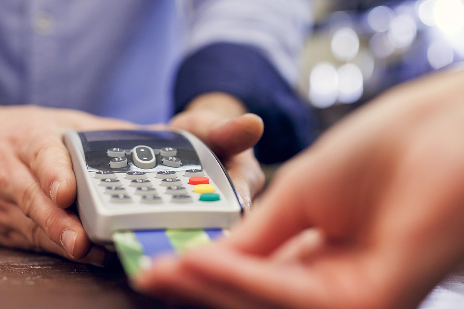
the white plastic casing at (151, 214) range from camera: 31 centimeters
